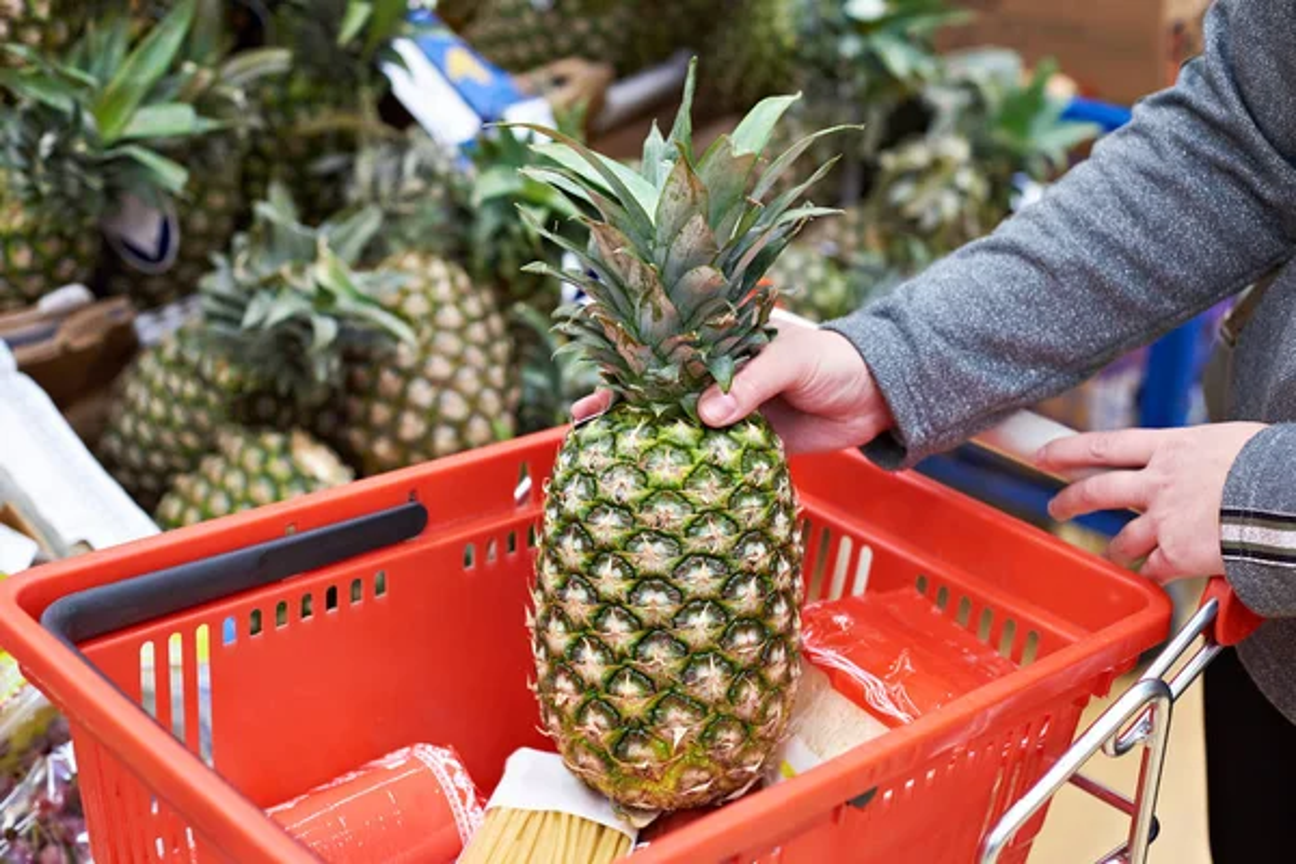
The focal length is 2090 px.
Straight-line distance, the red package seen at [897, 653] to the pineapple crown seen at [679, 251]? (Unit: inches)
In the real scene, the red package seen at [897, 653] and the pineapple crown seen at [679, 251] are separated by 9.1 inches, point to point.

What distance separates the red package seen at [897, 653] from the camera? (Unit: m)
The camera is separated from the red package seen at [897, 653] by 0.991 meters.

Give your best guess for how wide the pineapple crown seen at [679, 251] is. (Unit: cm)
Width-wise, the pineapple crown seen at [679, 251] comes in at 14.3 centimeters.

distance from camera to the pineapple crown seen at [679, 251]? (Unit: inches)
Along the camera's viewing axis, the pineapple crown seen at [679, 251] is 35.2 inches out.

